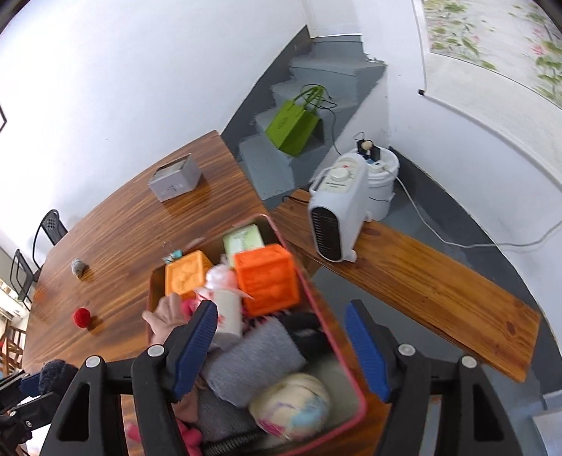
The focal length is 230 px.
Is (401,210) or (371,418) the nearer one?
(371,418)

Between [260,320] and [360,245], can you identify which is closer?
[260,320]

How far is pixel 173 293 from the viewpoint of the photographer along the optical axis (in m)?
0.203

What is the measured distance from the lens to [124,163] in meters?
1.673

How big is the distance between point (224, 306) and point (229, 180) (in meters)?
0.348

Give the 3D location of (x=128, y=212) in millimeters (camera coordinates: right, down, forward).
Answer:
(-423, -50, 552)

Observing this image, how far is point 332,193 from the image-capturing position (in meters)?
0.502

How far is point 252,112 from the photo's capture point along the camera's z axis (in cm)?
179.7

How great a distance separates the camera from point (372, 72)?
940 mm

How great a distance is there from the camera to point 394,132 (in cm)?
117.0

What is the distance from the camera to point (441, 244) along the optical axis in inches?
39.92

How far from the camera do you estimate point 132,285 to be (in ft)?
1.163

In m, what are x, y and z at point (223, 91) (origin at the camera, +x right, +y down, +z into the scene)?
(-0.457, -1.101, 1.611)

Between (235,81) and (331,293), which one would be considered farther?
(235,81)

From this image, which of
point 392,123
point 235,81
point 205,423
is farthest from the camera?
point 235,81

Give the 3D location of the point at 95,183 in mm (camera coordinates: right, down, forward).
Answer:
(-1721, -453, 1650)

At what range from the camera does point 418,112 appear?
2.914 feet

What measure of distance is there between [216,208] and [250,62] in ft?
5.528

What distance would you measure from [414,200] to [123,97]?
222.1 cm

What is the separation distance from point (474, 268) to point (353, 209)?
0.875 meters

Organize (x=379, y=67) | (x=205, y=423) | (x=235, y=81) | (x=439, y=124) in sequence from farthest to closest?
(x=235, y=81), (x=379, y=67), (x=439, y=124), (x=205, y=423)

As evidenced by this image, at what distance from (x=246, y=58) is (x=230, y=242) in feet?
5.983

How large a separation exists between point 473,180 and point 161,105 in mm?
2072
